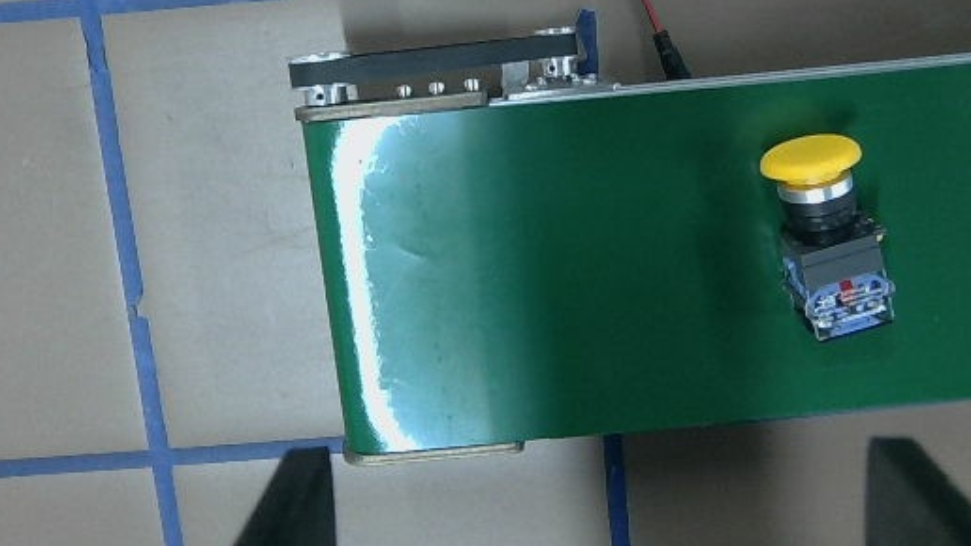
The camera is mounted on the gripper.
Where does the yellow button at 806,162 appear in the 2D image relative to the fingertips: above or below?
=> above
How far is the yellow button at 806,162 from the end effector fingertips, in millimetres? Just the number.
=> 215
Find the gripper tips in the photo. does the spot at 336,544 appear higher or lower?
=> lower
